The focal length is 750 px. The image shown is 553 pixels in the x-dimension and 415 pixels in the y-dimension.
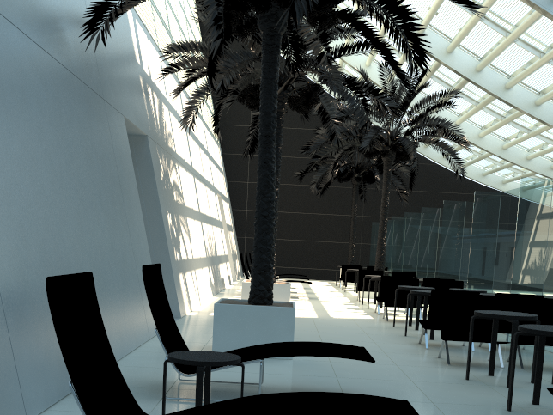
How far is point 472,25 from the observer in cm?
1930

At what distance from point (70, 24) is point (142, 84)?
15.8ft

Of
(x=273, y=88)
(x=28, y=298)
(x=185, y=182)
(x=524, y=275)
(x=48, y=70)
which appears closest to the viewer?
(x=28, y=298)

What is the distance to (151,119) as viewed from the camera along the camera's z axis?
14.5 m

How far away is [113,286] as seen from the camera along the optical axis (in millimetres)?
8793

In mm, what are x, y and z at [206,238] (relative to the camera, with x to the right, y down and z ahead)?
(-1918, 855, 20691)

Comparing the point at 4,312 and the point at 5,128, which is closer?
the point at 4,312

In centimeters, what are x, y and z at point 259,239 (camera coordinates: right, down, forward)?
(-21, 41, 965)

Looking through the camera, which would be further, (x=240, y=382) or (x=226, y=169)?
(x=226, y=169)

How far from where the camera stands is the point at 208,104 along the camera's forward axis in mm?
31263

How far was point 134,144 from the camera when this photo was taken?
13.6m

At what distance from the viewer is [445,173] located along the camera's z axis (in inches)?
1354

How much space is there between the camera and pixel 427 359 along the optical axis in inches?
382

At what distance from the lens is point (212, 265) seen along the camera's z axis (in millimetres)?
20955

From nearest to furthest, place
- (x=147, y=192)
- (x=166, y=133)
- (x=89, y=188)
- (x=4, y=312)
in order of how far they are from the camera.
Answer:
(x=4, y=312)
(x=89, y=188)
(x=147, y=192)
(x=166, y=133)

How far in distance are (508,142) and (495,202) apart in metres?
13.2

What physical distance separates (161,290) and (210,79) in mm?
5043

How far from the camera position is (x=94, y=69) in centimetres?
1020

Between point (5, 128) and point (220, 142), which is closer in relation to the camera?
point (5, 128)

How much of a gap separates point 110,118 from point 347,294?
48.2 ft

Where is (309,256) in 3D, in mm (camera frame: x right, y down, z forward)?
(1505, 2230, 34270)

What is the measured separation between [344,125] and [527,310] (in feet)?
47.0

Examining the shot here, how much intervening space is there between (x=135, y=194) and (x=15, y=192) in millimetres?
5230
